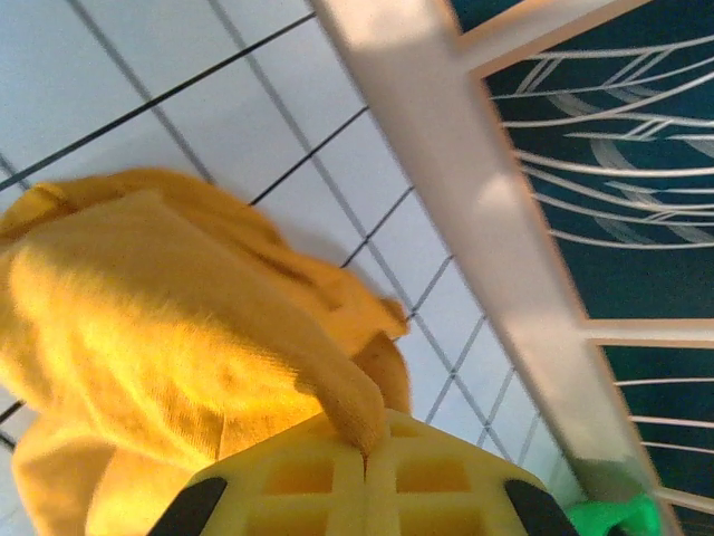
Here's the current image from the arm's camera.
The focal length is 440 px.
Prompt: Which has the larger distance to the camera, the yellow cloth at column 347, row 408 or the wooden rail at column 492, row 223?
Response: The wooden rail.

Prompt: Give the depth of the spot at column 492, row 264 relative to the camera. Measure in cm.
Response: 53.3 cm.

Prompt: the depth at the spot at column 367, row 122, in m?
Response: 0.457 m.

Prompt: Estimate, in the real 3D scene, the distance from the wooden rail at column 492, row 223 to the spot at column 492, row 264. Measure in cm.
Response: 5.9 cm.

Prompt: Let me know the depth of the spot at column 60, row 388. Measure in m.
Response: 0.224 m.

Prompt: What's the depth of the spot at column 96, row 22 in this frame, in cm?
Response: 29.1 cm.

